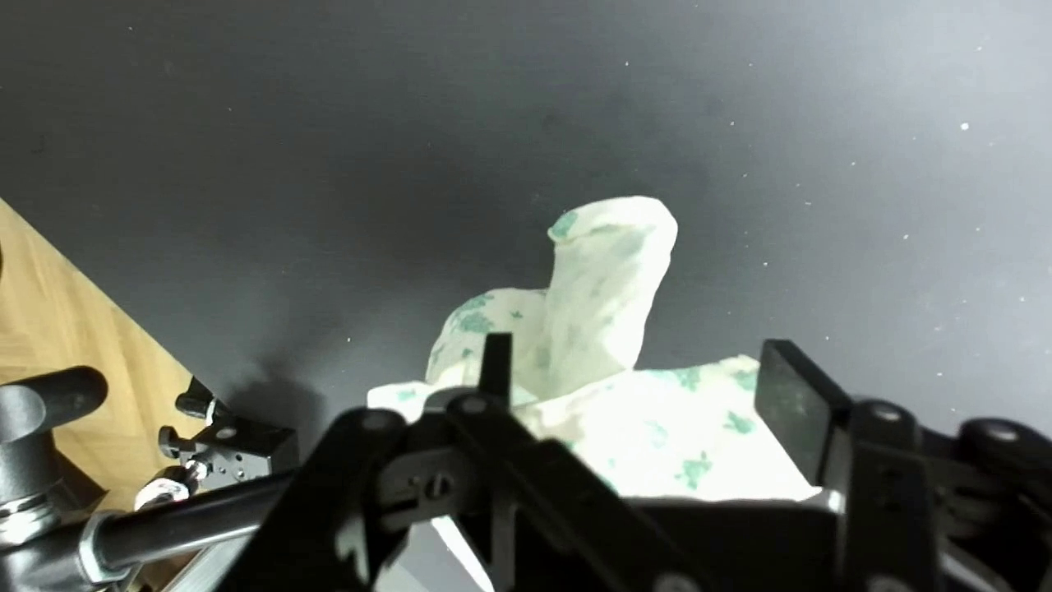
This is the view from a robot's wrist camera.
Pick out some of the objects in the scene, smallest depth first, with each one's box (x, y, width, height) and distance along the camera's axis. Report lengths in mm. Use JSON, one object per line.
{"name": "black metal pipe", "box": [95, 472, 198, 98], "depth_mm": 232}
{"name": "black metal clamp", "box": [157, 379, 142, 110], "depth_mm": 444}

